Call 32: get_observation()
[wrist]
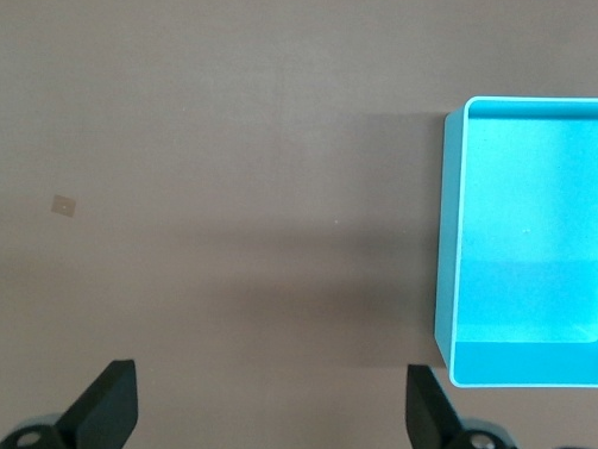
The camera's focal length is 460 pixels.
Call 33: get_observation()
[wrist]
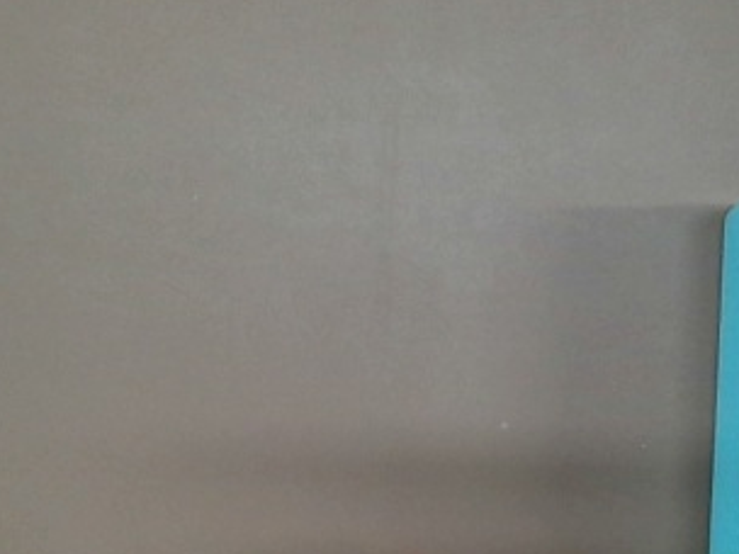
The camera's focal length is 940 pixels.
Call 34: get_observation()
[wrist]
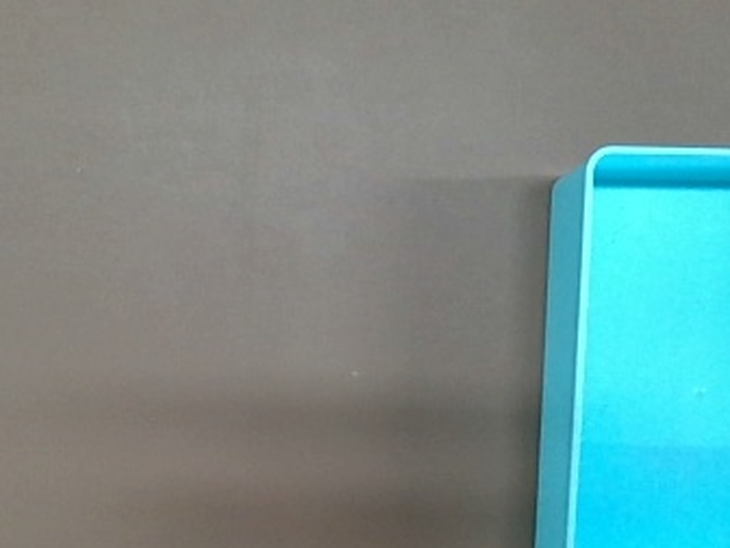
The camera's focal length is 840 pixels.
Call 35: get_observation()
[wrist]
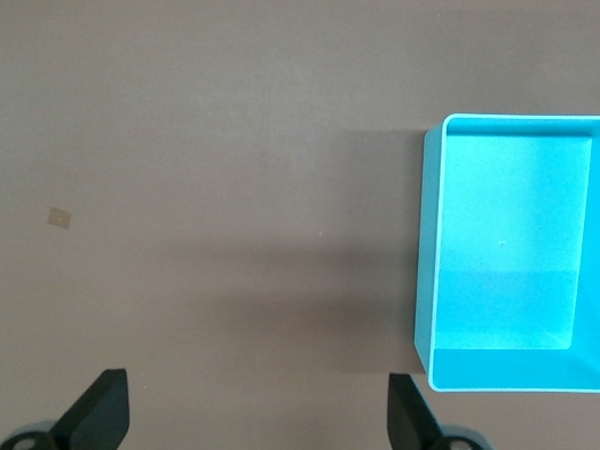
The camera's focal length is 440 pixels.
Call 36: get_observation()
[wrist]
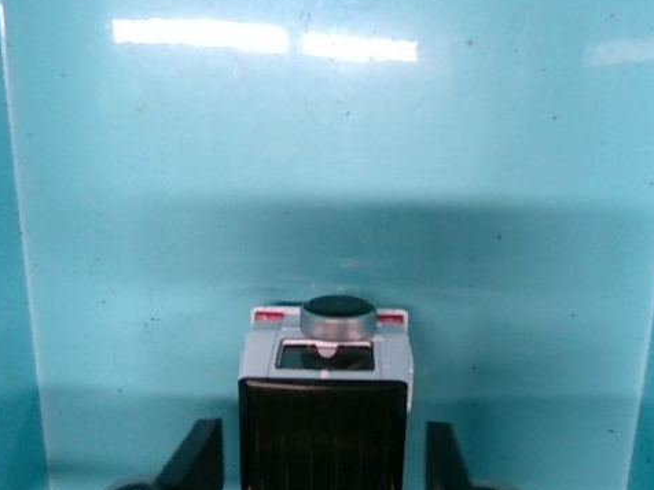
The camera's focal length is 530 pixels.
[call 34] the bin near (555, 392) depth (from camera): 57.1 cm
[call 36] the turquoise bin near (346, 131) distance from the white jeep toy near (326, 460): 10.1 cm
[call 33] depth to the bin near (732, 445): 52.3 cm
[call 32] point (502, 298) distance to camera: 60.6 cm
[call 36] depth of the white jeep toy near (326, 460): 13.9 cm
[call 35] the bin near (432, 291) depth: 52.0 cm
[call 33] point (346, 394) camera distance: 59.8 cm
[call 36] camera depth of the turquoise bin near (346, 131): 17.4 cm
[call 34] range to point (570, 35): 60.3 cm
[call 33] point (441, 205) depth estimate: 59.5 cm
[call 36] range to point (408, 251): 18.1 cm
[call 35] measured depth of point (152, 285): 60.8 cm
